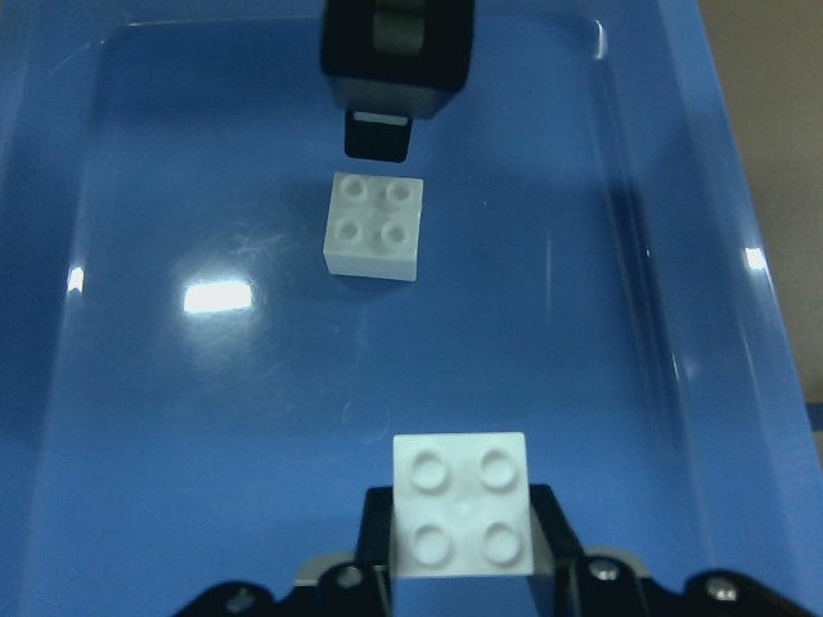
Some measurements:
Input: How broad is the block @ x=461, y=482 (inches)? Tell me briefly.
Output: The width across the block @ x=461, y=482 works out to 1.2 in.
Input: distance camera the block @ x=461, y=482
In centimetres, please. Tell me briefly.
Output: Relative to the camera, the block @ x=461, y=482 sits at a depth of 13.6 cm.
